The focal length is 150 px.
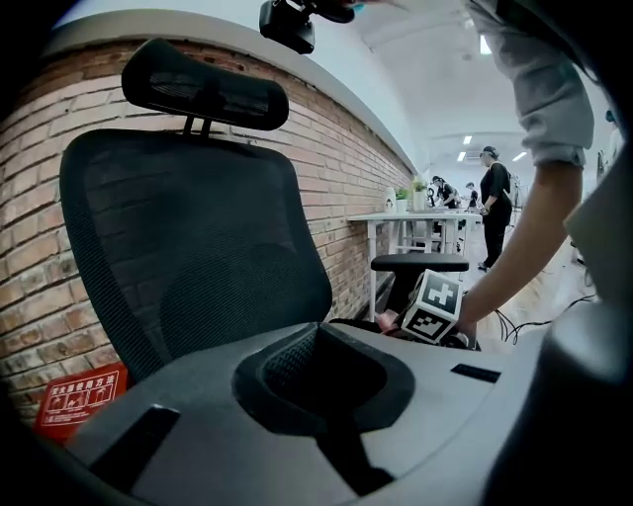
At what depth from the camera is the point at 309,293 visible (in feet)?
1.314

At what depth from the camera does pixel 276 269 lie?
34.9 centimetres

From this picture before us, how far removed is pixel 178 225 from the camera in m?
0.209

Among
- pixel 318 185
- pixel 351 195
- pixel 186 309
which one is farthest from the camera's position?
pixel 351 195

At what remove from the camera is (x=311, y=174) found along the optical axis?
620mm

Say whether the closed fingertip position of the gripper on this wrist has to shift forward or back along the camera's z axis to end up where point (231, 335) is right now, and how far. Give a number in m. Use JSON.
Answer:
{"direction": "forward", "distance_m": 0.126}

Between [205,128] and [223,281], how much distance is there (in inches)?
14.76

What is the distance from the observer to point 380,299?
4.242 ft

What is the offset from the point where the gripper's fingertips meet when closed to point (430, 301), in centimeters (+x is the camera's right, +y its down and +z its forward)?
(14.5, 1.7, 5.5)

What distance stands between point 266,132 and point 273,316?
598 mm

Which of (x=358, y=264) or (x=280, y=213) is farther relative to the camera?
(x=358, y=264)

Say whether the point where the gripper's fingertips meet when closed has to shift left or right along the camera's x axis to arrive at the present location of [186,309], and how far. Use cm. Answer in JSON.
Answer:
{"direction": "left", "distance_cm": 22.3}

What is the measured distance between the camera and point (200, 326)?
0.653 feet

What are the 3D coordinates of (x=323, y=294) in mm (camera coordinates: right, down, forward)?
(24, 136, 440)

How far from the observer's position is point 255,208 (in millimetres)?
341

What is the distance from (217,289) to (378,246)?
1264 mm

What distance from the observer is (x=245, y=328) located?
258 mm

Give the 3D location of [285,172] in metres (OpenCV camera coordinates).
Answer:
(-0.094, -0.237, 0.423)

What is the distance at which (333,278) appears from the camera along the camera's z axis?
0.780 m

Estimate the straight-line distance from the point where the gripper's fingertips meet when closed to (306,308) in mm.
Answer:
295

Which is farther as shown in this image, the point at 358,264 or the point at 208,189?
the point at 358,264

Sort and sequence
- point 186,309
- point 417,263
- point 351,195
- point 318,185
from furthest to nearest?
point 351,195 → point 318,185 → point 417,263 → point 186,309

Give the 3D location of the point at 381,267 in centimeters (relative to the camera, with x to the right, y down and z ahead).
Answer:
(17.8, 4.9, 38.7)

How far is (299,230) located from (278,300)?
0.205 meters

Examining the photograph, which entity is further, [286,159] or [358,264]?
[358,264]

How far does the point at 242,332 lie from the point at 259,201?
0.302 meters

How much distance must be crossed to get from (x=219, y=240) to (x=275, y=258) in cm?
13.6
